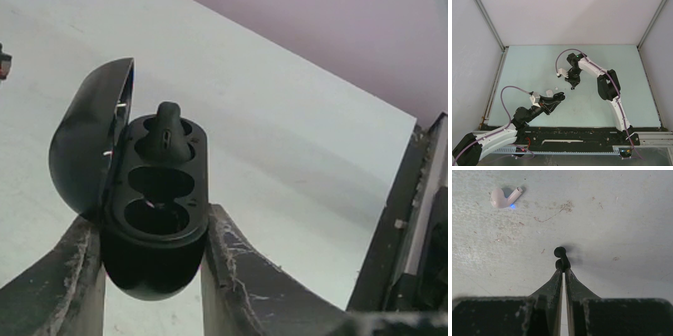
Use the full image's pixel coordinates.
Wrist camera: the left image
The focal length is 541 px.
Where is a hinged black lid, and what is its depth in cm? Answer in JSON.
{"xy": [83, 130], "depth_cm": 12.0}
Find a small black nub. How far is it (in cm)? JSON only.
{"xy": [170, 125], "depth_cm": 14.0}
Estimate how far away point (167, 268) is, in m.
0.117
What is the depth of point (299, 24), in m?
0.787
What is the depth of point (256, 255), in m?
0.106
